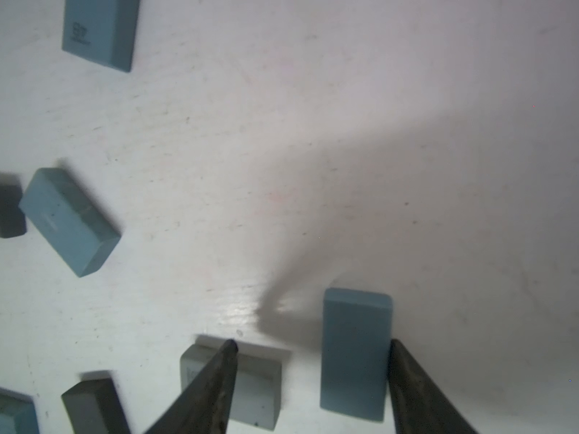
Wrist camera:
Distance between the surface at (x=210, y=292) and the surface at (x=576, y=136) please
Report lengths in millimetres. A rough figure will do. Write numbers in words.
One hundred forty-two millimetres.
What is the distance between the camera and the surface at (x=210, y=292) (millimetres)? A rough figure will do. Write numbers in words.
One hundred thirteen millimetres.
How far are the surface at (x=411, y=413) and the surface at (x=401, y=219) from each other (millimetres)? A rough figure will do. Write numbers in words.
Fifty-seven millimetres.
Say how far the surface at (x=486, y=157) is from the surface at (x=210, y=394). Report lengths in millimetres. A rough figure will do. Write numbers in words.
One hundred eleven millimetres.
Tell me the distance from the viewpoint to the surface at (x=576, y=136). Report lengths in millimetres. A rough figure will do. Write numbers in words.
Sixty-seven millimetres.
